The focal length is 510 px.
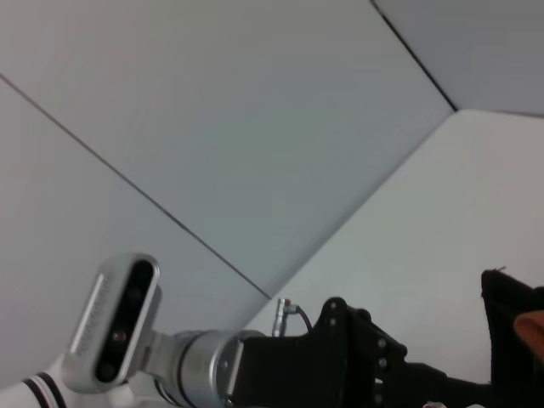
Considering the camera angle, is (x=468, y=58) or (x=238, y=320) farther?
(x=238, y=320)

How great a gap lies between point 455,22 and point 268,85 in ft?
0.832

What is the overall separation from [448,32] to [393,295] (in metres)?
0.351

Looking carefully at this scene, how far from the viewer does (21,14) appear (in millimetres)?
616

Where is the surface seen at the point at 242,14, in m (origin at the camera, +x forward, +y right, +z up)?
(0.687, -0.046, 0.254)

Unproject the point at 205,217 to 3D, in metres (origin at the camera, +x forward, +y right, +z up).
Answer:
(0.747, -0.105, -0.017)

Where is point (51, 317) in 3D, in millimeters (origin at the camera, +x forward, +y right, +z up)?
(726, -316, -157)

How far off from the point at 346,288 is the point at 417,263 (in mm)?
103

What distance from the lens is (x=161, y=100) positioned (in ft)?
2.251

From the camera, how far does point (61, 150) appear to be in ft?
2.187

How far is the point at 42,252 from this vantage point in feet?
2.283

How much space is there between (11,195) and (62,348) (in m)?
0.233

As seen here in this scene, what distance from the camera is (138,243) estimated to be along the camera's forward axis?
73.0 centimetres

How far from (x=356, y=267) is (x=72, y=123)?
0.411 meters

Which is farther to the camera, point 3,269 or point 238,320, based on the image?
point 238,320

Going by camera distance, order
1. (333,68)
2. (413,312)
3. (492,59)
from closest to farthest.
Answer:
(413,312), (492,59), (333,68)

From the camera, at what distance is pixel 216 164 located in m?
0.730

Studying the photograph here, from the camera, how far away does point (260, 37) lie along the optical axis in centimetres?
70.1

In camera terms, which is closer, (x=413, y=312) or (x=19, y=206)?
(x=413, y=312)

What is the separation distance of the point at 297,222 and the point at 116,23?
1.217 ft

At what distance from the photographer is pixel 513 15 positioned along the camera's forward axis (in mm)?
568

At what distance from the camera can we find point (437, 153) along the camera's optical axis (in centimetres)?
74.1

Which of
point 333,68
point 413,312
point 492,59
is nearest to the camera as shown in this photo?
point 413,312
